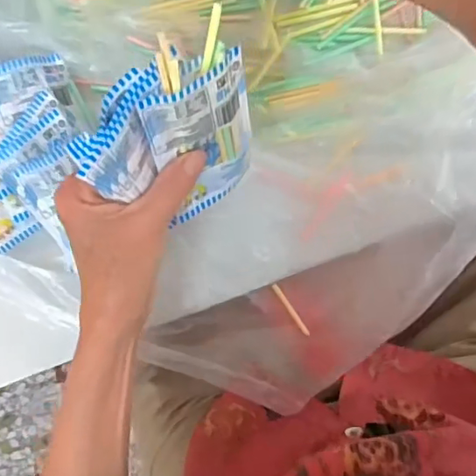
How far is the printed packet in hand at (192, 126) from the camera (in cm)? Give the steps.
Opposite edges: (191, 59), (191, 219)
True size ≈ 9.6 cm
Apparent size = 219 - 59 = 160 px
Focal length ≈ 550 px
Depth = focal length · true size / apparent size = 550 · 9.6 / 160 = 33.0 cm
